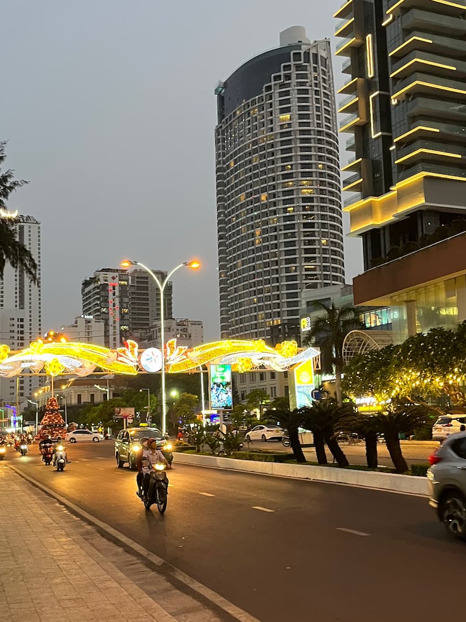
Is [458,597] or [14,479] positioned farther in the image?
[14,479]

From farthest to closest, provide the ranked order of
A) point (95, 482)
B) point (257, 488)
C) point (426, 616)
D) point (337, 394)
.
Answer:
point (337, 394), point (95, 482), point (257, 488), point (426, 616)

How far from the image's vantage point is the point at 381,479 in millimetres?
19813

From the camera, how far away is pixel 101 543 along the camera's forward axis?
472 inches

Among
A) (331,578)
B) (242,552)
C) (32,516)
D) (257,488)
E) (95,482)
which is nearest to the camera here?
(331,578)

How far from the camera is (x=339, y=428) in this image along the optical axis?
25.0 m

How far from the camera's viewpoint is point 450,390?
34500 millimetres

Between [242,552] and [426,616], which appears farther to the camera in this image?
[242,552]

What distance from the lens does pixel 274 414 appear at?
2642cm

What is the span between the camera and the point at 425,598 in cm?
769

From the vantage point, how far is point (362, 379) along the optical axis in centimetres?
3756

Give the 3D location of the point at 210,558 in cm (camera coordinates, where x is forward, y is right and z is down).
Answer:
(1050, -34, 362)

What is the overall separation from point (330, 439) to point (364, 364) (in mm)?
13329

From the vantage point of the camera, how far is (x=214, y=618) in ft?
23.7

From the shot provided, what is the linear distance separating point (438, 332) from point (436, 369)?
2.92 metres

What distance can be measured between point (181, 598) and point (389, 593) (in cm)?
231

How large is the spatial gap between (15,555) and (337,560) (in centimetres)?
487

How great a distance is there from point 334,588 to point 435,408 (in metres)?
24.2

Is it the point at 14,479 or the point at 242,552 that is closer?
the point at 242,552

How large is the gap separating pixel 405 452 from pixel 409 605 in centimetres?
3208

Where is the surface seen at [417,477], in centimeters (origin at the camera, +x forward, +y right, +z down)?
(1862, 468, 424)

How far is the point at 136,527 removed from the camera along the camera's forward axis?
13.9m

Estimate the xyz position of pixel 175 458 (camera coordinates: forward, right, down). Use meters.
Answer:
(37.27, -3.01, 7.69)
